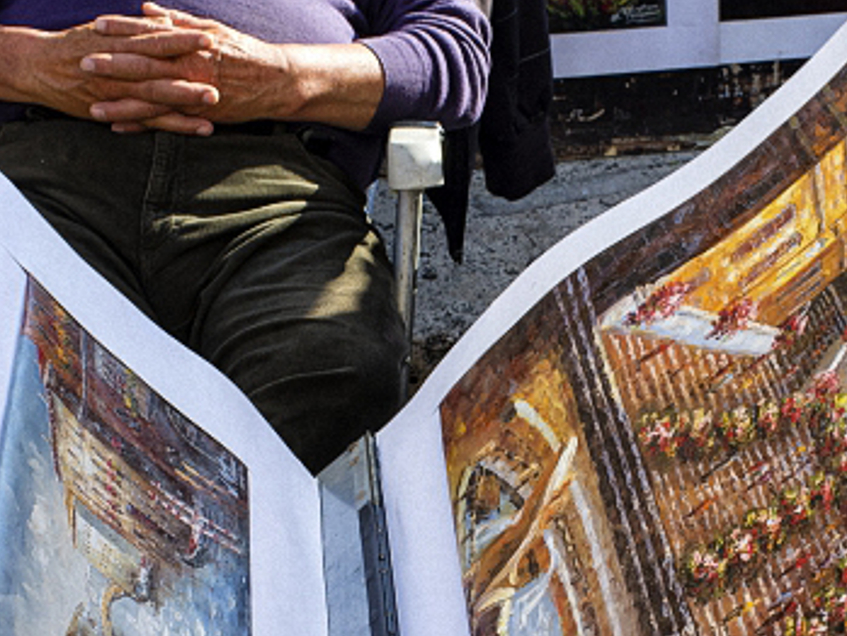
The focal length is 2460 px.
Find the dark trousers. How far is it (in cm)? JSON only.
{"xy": [231, 263], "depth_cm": 222.8}
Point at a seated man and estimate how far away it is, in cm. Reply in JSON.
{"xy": [195, 23], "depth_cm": 222.2}
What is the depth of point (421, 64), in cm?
233.2
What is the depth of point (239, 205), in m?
2.257
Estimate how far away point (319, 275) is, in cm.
220.5
